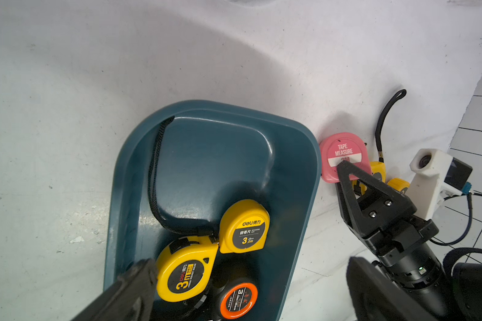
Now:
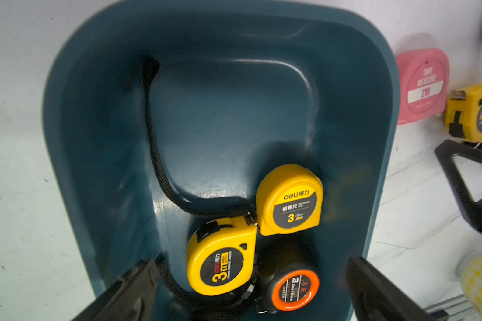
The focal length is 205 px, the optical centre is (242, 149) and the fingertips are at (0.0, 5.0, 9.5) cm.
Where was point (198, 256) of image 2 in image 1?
[170, 265]
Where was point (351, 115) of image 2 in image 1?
[293, 173]
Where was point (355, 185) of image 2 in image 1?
[290, 221]
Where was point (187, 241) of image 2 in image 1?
[157, 253]
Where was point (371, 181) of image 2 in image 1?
[299, 218]
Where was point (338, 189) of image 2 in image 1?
[279, 223]
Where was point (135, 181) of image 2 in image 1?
[132, 198]
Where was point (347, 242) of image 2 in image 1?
[280, 265]
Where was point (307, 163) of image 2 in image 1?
[261, 200]
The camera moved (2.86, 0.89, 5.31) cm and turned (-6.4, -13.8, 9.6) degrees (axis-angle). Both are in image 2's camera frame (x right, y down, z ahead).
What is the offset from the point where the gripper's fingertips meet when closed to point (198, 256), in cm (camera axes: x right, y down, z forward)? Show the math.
Match in image 1: (170, 265)
Lens distortion: small
With the camera's turn undone = (170, 265) rotated by (6.4, 13.8, -9.6) degrees = (241, 238)
Shift in x = 241 - 198 = 43 px
Pixels from centre = 241 - 242 = -1 px
Depth = (focal length * move right - pixels from centre * move ahead) / shift = (205 * 2.86 - (-1) * 5.31) / 43 = (586.3 - (-5.31)) / 43 = 591.61 / 43 = 13.8 cm
Right of the camera ~ -2.9 cm
Down from the camera ~ 6.7 cm
Offset = (right, down, depth) - fingertips = (-2.9, 6.7, 13.8) - (0.0, 5.0, 9.5) = (-2.9, 1.7, 4.3) cm
Between the fingers? no
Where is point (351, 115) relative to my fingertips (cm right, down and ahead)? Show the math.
Match in image 1: (293, 173)
Lens distortion: small, but non-square pixels can throw off triangulation
Depth by eye ~ 14.1 cm
Right of the camera = (x - centre x) * depth / focal length = (351 - 242) * 14.1 / 205 = 7.5 cm
Down from the camera = (y - centre y) * depth / focal length = (115 - 149) * 14.1 / 205 = -2.3 cm
Offset = (right, down, depth) - fingertips = (7.5, -2.3, 14.1) - (0.0, 5.0, 9.5) = (7.5, -7.3, 4.6) cm
Between the fingers? no
